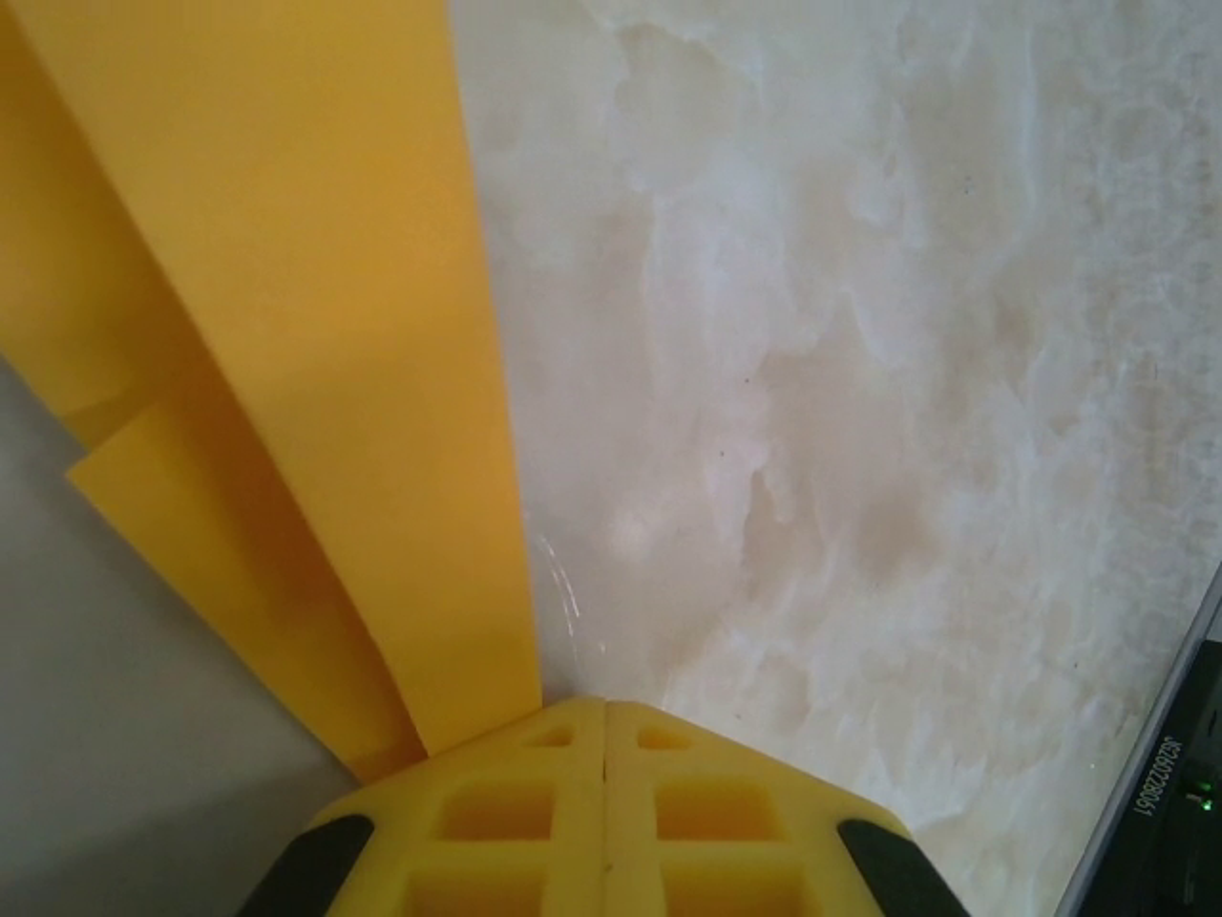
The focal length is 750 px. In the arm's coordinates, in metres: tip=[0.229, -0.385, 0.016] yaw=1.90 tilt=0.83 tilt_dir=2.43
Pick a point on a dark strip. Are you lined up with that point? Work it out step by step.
Dark strip: pixel (1169, 767)
Spot straight below the gripper: (587, 731)
Error right in the image ≈ 0.253 m
Error up in the image ≈ -0.082 m
Image right, in the arm's axes = (cos(yaw), sin(yaw)) = (cos(1.90), sin(1.90)) = (-0.323, 0.946)
Image up, in the arm's axes = (-sin(yaw), cos(yaw)) = (-0.946, -0.323)
Move = error right × image right + error up × image up = 0.253 × (-0.323, 0.946) + (-0.082) × (-0.946, -0.323) = (-0.004, 0.266) m
New position = tip + move = (0.229, -0.385) + (-0.004, 0.266) = (0.225, -0.119) m
Length of the move = √((-0.004)² + 0.266²) = 0.266 m
Lined up (within 0.02 m)? 0.266 ≥ 0.02, so no
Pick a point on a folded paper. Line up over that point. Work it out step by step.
Folded paper: pixel (327, 344)
Spot straight below the gripper: (587, 731)
Error right in the image ≈ -0.039 m
Error up in the image ≈ 0.046 m
Image right, in the arm's axes = (cos(yaw), sin(yaw)) = (cos(1.90), sin(1.90)) = (-0.323, 0.946)
Image up, in the arm's axes = (-sin(yaw), cos(yaw)) = (-0.946, -0.323)
Move = error right × image right + error up × image up = -0.039 × (-0.323, 0.946) + 0.046 × (-0.946, -0.323) = (-0.031, -0.052) m
New position = tip + move = (0.229, -0.385) + (-0.031, -0.052) = (0.198, -0.437) m
Length of the move = √((-0.031)² + (-0.052)²) = 0.061 m
Already lined up (within 0.02 m)? 0.061 ≥ 0.02, so no
